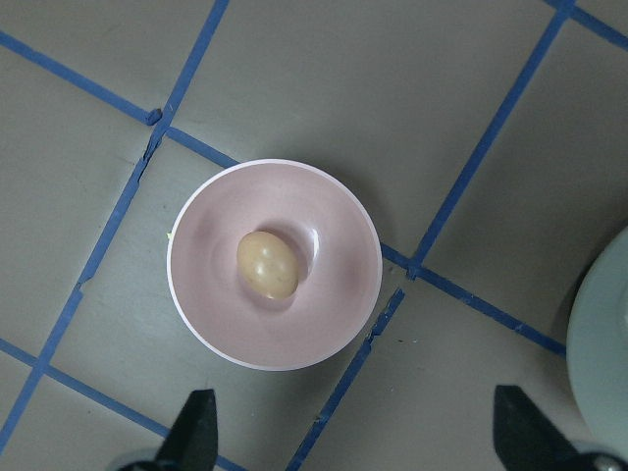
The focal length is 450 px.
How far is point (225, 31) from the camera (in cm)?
36.3
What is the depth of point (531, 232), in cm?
38.0
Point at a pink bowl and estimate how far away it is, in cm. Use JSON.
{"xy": [287, 198], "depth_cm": 36.4}
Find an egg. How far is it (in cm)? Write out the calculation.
Pixel: (267, 262)
Edge pixels: (267, 233), (267, 296)
Apparent size = 296 − 233 = 63 px
Physical size ≈ 4.9 cm
Depth = focal length × physical size ÷ apparent size = 450 × 4.9 ÷ 63 = 35.0 cm
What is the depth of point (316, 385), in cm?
40.2
